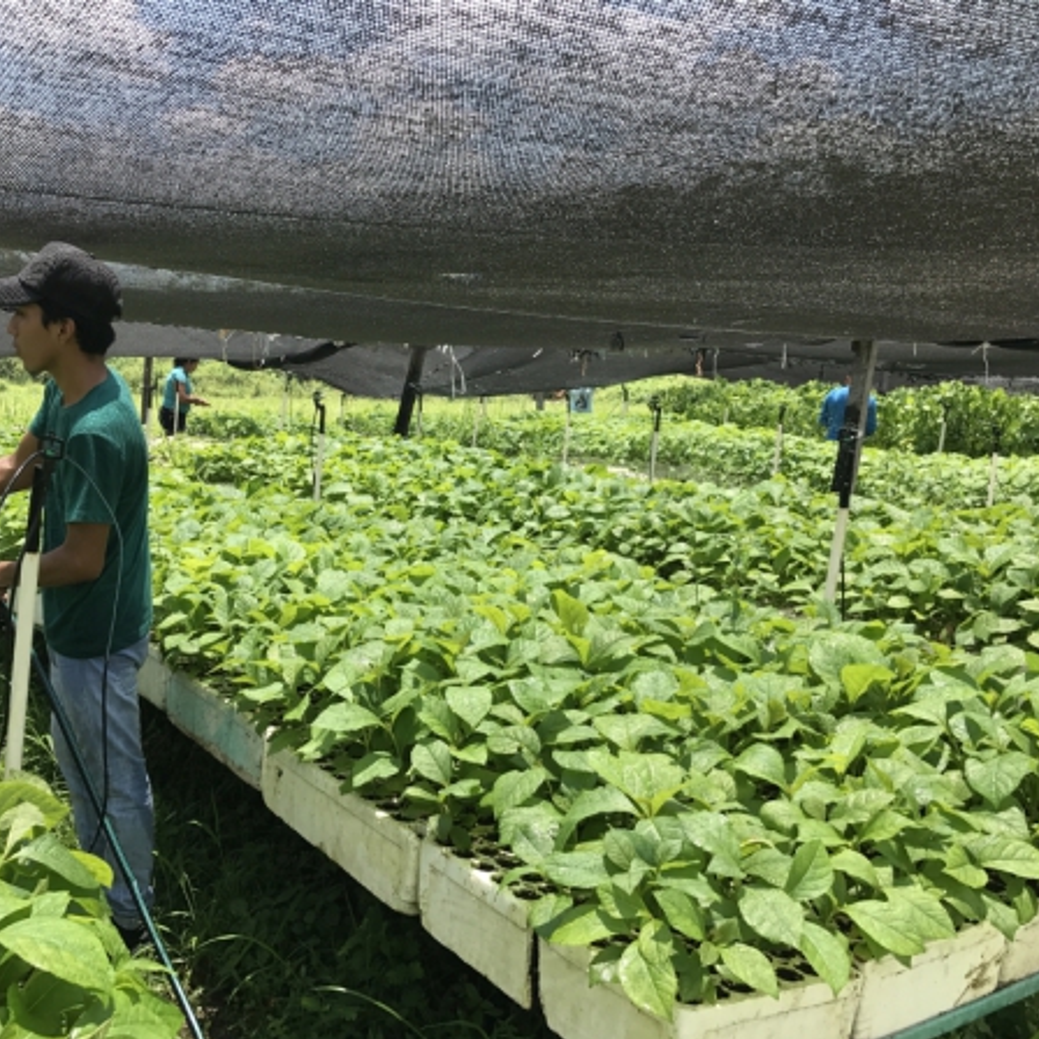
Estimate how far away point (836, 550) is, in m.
3.592
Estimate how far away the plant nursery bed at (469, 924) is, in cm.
204.1
